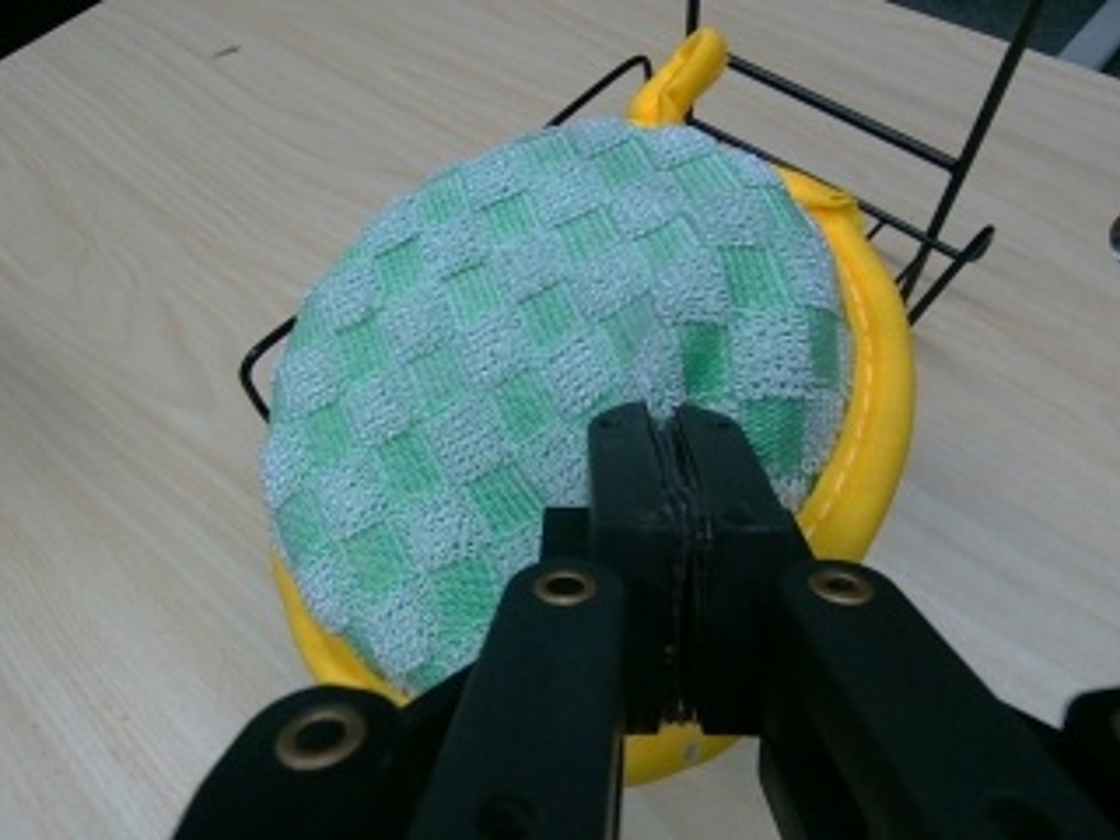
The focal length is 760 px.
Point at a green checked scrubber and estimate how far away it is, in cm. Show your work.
Pixel: (593, 274)
Edge pixels: (270, 510), (821, 242)
Size in the image = √((821 - 270)² + (510 - 242)²) = 613 px
Real size ≈ 10.8 cm
Depth = focal length · real size / size in the image = 760 · 10.8 / 613 = 13.4 cm
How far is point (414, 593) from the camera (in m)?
0.115
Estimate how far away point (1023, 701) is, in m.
0.212
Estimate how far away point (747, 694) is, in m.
0.078
